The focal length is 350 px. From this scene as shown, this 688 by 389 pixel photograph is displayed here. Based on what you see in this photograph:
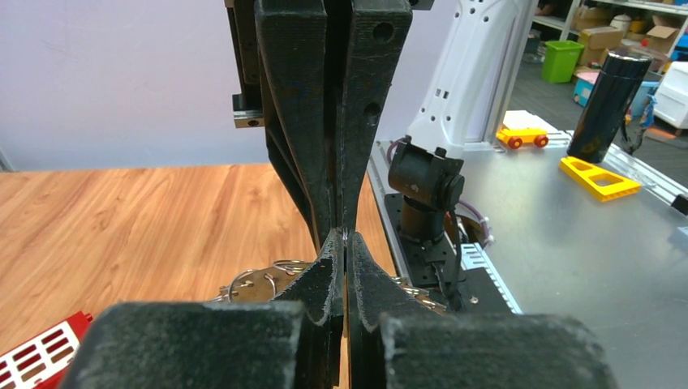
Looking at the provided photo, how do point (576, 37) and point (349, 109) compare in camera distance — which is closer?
point (349, 109)

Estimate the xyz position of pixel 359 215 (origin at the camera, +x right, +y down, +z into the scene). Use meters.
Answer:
(0.014, 0.028, 0.564)

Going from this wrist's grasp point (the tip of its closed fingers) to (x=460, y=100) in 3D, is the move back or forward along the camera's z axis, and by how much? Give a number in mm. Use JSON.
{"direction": "forward", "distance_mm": 247}

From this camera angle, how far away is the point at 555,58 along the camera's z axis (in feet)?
10.920

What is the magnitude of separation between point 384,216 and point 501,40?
0.288 meters

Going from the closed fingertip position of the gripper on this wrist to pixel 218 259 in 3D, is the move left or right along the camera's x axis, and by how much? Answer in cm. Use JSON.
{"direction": "left", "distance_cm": 17.7}

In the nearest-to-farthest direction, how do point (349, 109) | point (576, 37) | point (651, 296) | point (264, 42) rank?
point (264, 42) < point (349, 109) < point (651, 296) < point (576, 37)

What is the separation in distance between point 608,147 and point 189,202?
31.74 inches

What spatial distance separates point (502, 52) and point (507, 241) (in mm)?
377

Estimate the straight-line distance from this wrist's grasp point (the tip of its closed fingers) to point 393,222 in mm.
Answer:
394

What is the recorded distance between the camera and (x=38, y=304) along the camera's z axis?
16.06 inches

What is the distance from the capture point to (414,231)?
19.33 inches

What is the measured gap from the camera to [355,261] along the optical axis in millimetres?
108

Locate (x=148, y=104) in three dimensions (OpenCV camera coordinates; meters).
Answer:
(-0.389, -0.179, 0.668)

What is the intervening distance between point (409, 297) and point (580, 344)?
0.174ft

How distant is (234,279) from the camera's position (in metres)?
0.423

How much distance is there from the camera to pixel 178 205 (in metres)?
0.569

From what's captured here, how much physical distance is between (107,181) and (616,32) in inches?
168.90

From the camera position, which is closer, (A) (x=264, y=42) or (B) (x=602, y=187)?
(A) (x=264, y=42)

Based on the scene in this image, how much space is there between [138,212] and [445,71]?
50.0 cm

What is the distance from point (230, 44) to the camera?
2.060ft

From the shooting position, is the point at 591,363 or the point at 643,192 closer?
the point at 591,363

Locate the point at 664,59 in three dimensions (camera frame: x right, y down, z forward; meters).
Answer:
(2.761, -1.218, 3.055)

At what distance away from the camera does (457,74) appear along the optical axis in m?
0.393

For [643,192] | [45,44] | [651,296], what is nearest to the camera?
[651,296]

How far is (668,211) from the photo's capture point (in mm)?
587

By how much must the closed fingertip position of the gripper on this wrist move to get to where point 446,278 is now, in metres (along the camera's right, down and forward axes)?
(0.124, 0.086, 0.297)
